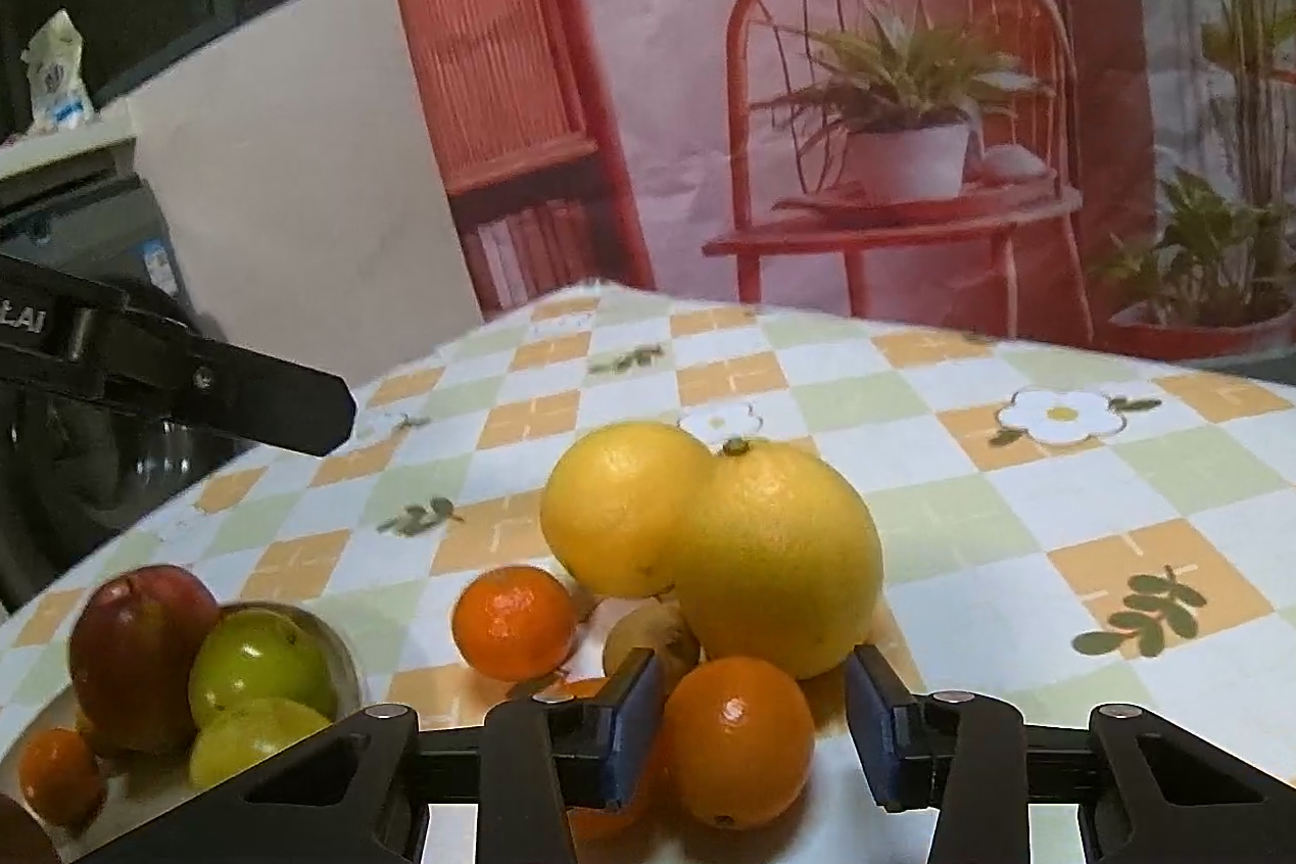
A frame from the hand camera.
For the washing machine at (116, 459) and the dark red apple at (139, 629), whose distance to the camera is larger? the washing machine
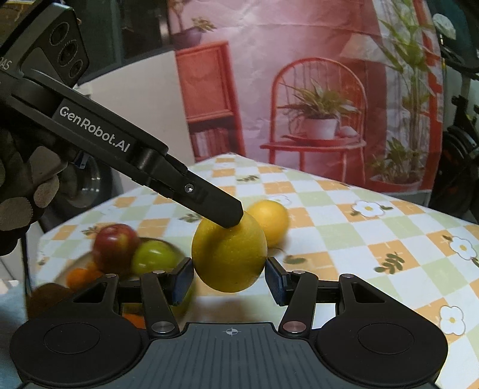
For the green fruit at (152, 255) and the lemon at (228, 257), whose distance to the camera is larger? the green fruit
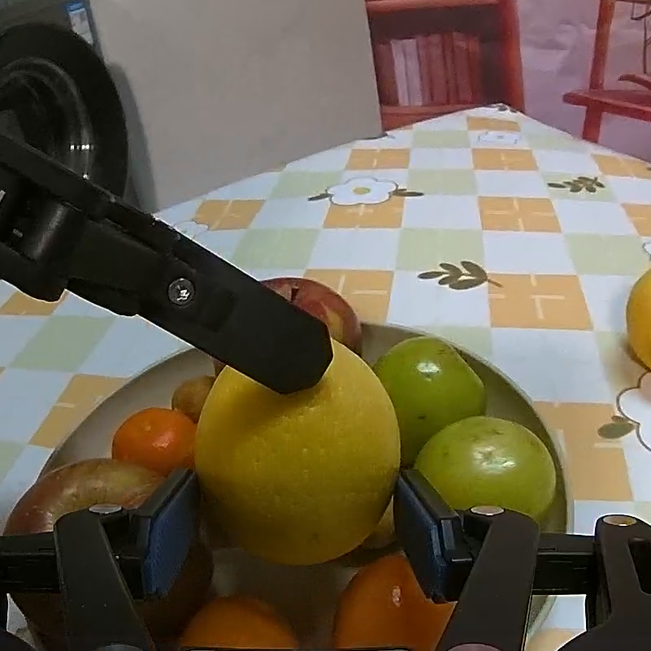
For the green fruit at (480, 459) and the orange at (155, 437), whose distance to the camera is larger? the orange
